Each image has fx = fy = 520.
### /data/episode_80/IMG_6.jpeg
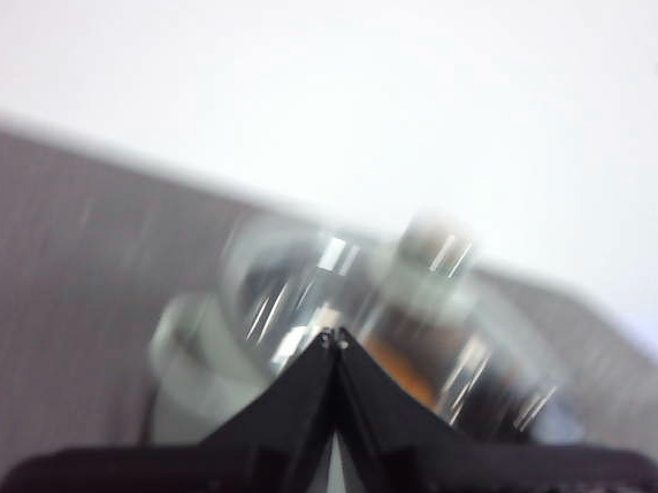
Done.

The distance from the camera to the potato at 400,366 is 15 inches.
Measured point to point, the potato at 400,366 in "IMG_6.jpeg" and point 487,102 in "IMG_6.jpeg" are 25 inches apart.
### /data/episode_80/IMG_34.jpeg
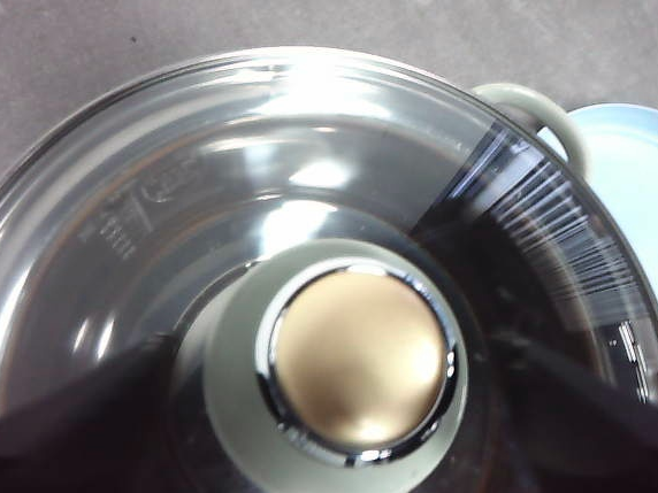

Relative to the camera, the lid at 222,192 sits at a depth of 8 inches.
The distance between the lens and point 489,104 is 8 inches.
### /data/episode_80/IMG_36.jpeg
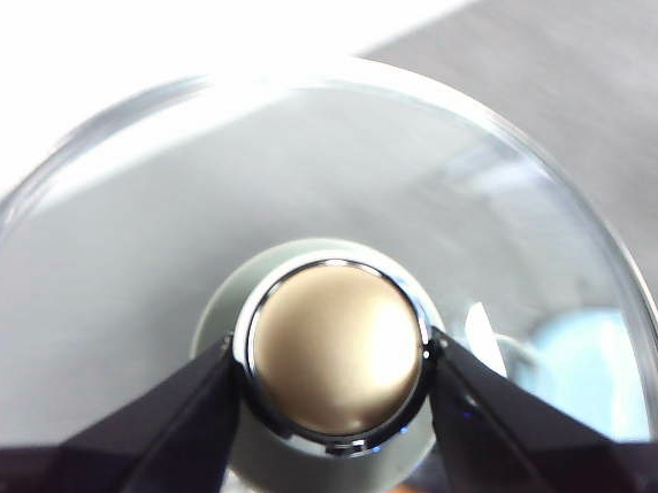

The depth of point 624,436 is 18 inches.
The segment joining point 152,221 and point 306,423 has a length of 23 inches.
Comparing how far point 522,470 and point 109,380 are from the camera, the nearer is point 522,470.
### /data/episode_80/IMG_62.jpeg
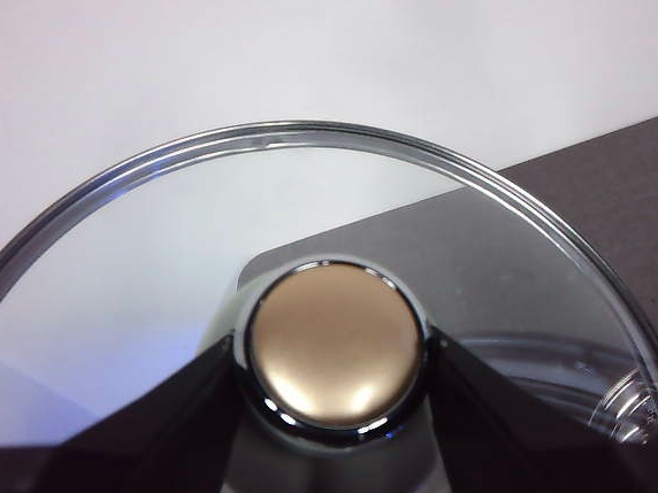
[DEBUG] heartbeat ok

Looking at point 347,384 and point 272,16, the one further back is point 272,16.
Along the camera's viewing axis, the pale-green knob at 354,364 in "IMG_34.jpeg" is 4 inches out.
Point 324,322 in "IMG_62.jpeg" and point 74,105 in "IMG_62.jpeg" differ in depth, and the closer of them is point 324,322 in "IMG_62.jpeg".
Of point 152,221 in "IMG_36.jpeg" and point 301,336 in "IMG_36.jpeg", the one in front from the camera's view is point 301,336 in "IMG_36.jpeg".
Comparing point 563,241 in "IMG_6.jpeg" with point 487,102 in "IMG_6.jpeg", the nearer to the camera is point 487,102 in "IMG_6.jpeg".
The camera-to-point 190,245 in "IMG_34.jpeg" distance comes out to 8 inches.
